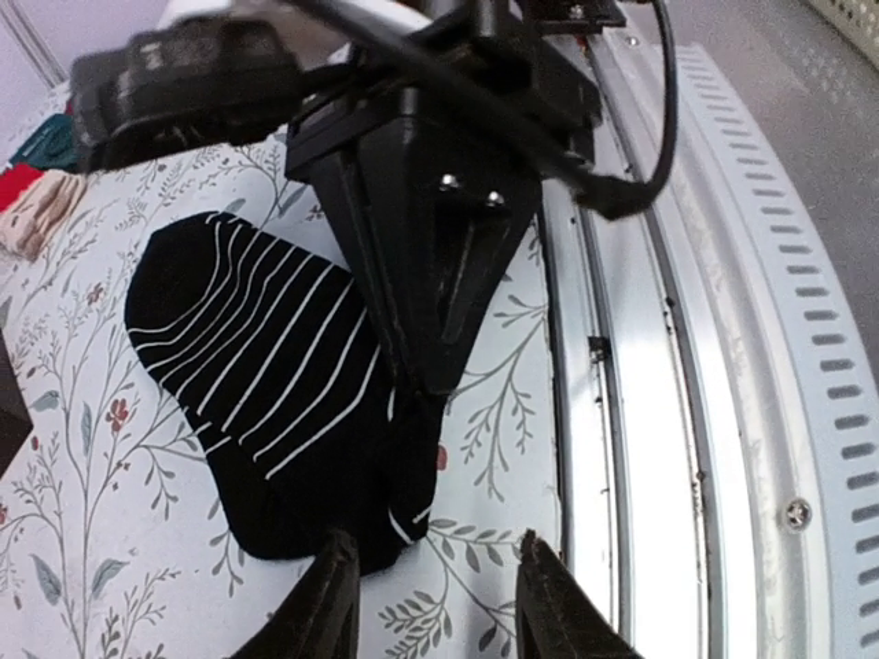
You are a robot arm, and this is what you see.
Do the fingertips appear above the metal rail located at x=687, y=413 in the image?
no
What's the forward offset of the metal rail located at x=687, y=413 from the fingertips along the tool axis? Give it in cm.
5.0
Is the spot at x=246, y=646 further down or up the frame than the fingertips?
down
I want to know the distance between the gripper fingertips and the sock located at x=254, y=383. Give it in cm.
10.2
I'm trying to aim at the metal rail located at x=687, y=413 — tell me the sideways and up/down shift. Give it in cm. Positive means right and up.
(8.3, 0.1)
